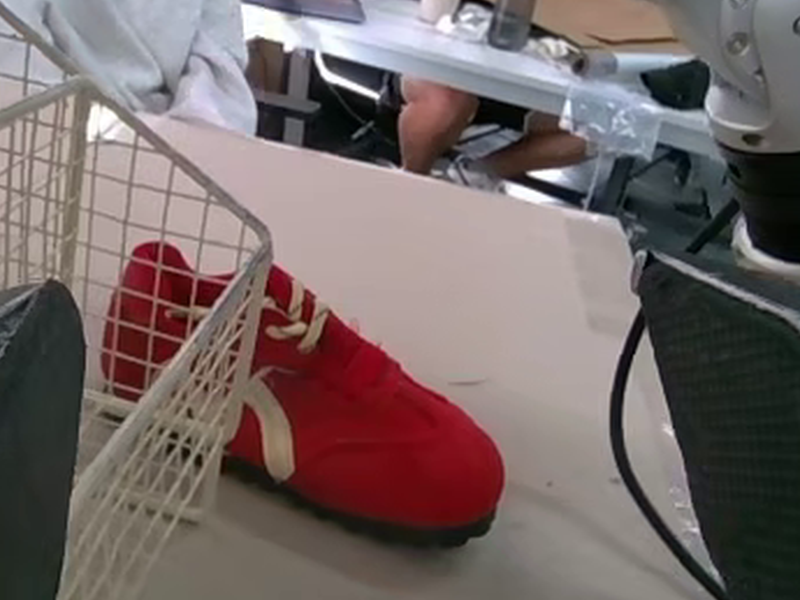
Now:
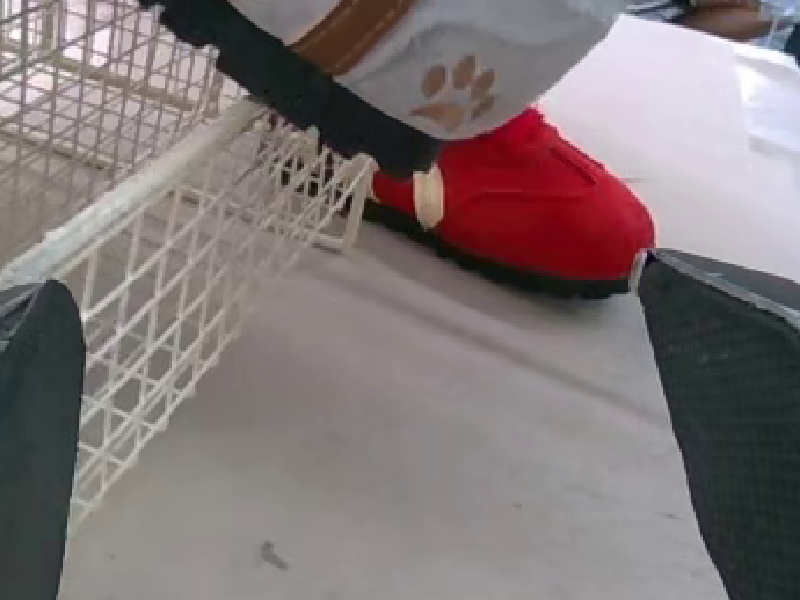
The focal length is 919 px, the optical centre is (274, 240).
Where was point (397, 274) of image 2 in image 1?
[255, 536]
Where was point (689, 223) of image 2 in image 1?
[537, 429]
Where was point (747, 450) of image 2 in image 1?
on the gripper
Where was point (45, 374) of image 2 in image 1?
on the gripper
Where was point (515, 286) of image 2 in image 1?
[374, 534]
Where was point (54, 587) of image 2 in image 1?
on the gripper
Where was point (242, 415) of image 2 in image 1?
out of view
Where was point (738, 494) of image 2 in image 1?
on the gripper
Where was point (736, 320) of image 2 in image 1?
on the gripper
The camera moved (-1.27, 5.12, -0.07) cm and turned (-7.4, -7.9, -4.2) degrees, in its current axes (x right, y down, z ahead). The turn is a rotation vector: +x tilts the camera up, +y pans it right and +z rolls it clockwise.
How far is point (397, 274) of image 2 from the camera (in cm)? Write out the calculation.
Same point in image 1: (255, 536)
Lens distortion: small
Without the rotation = (255, 536) rotated by (7.4, 7.9, 4.2) degrees = (364, 413)
Shift in y = 413 - 274 = 139 px
Pixels from centre = 413 - 240 = 173 px
Depth = (focal length × move down - pixels from centre × move ahead) / shift = (919 × 5.12 - 173 × (-0.07)) / 139 = (4705.28 - (-12.11)) / 139 = 4717.39 / 139 = 33.9 cm
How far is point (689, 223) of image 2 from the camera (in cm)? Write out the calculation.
Same point in image 1: (537, 429)
Lens distortion: small
Without the rotation = (537, 429) rotated by (7.4, 7.9, 4.2) degrees = (663, 338)
Shift in y = 338 - 223 = 115 px
Pixels from centre = 338 - 240 = 98 px
Depth = (focal length × move down - pixels from centre × move ahead) / shift = (919 × 5.12 - 98 × (-0.07)) / 115 = (4705.28 - (-6.86)) / 115 = 4712.14 / 115 = 41.0 cm
